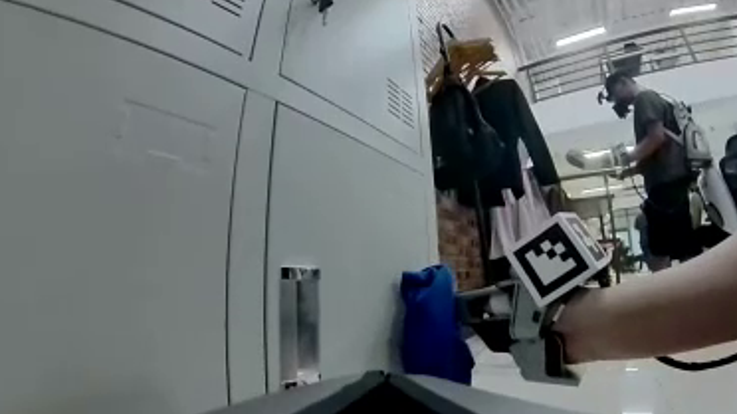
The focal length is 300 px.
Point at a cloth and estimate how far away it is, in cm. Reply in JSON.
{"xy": [432, 321], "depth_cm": 31.2}
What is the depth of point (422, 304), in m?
0.318
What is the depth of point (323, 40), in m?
0.309
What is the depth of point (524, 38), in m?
4.175
